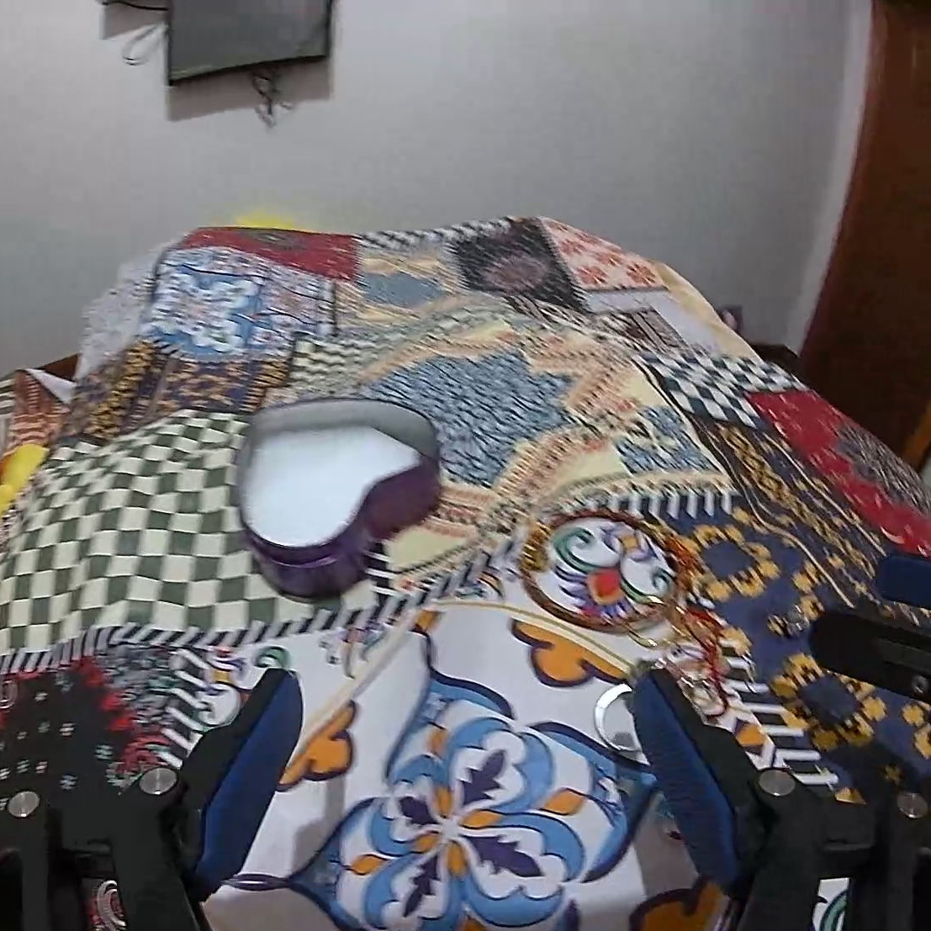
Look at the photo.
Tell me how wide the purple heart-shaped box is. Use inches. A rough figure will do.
4
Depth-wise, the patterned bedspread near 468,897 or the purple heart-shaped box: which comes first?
patterned bedspread
